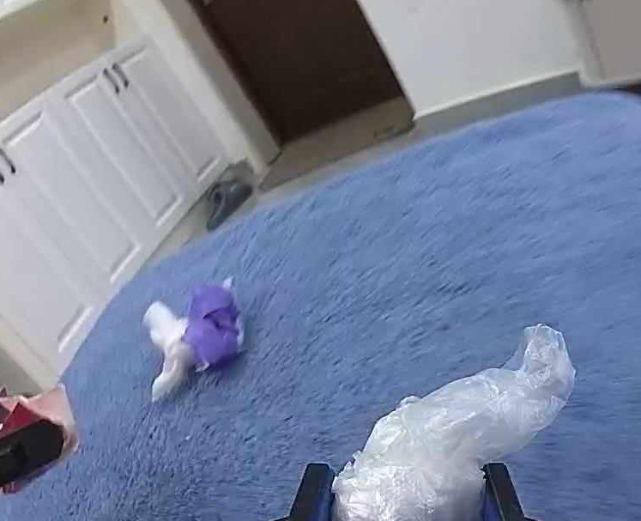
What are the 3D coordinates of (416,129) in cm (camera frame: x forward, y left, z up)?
(191.2, -34.2, 49.4)

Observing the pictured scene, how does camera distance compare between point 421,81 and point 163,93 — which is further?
point 163,93

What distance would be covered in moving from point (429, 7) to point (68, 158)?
144.4cm

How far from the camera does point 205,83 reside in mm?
2518

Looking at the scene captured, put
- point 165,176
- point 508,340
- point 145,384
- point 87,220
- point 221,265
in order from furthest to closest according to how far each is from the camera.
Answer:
1. point 165,176
2. point 87,220
3. point 221,265
4. point 145,384
5. point 508,340

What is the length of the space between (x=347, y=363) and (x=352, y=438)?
0.050 m

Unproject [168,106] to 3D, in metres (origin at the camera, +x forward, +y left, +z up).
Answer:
(2.447, 0.751, 0.762)

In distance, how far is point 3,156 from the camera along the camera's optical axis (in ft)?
5.536

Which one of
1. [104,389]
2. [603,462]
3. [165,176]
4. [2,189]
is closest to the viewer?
[603,462]

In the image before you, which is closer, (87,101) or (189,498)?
(189,498)

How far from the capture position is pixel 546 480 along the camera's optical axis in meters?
0.159

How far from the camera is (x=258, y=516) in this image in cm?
21.9

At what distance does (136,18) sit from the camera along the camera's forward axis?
7.785 feet

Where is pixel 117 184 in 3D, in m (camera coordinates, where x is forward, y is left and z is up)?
(2.131, 0.868, 0.343)

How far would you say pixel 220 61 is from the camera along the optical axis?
8.489 ft

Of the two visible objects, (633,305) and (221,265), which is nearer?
(633,305)

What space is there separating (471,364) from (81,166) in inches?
82.60

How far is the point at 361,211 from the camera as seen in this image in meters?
0.405

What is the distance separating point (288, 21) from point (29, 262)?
1.578 metres

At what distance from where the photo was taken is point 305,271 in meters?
0.377

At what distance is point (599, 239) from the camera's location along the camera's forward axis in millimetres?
240

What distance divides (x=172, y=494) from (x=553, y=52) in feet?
5.488

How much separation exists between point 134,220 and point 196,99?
0.774m
